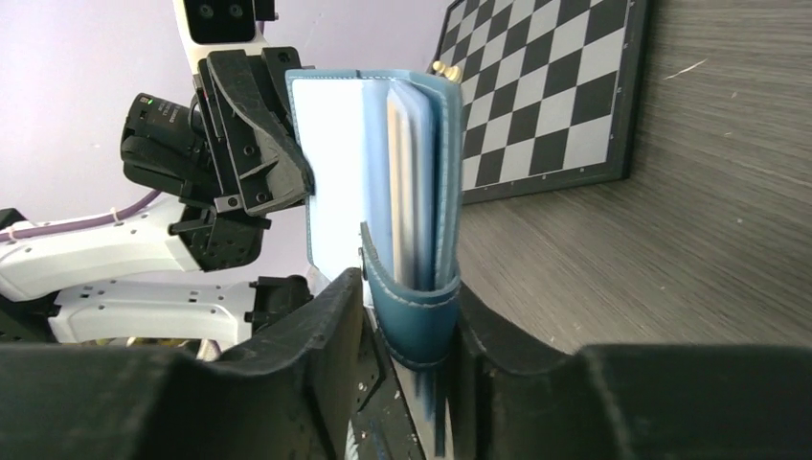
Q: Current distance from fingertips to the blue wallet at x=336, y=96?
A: 76 mm
